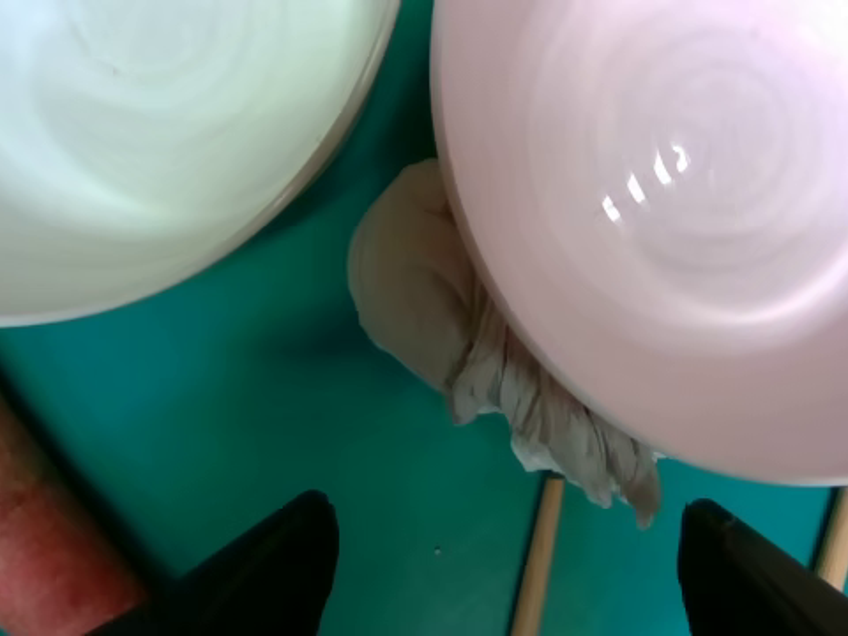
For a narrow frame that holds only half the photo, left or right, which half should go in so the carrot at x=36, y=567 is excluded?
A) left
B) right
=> B
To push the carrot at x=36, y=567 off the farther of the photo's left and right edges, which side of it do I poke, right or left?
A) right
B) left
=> B
